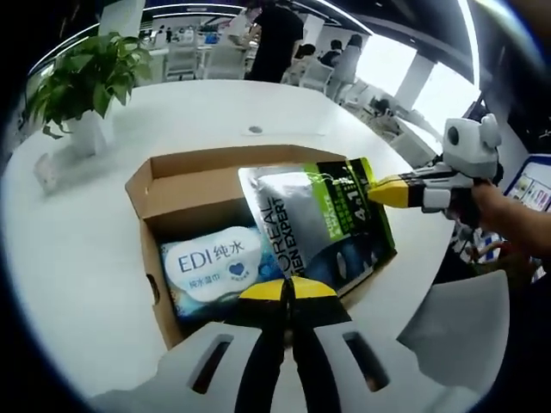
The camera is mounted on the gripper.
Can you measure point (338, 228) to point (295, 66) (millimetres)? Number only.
3005
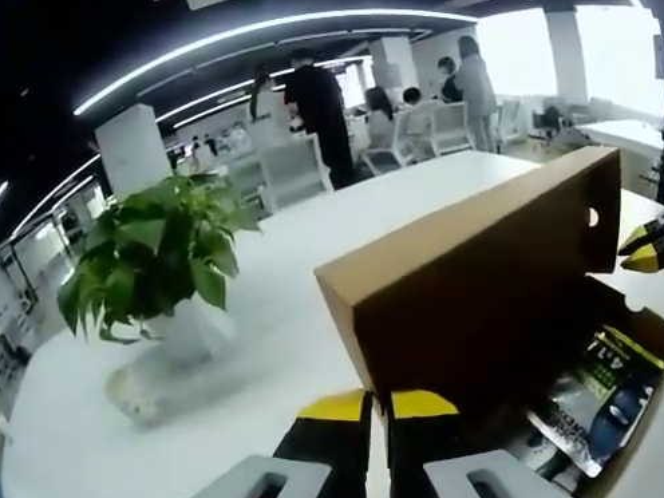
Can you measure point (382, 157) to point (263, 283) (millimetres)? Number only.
2385
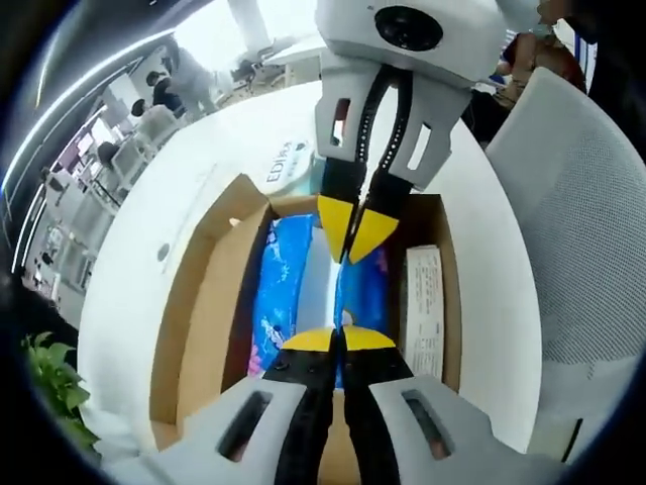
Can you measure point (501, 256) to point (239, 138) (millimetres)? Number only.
598
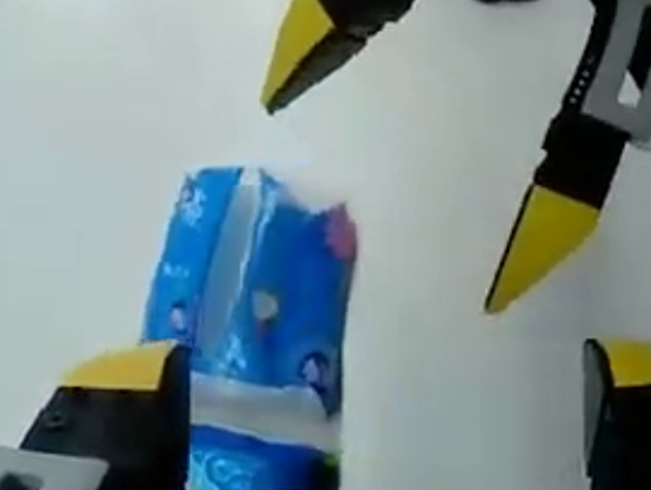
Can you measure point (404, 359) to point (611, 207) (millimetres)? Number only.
178
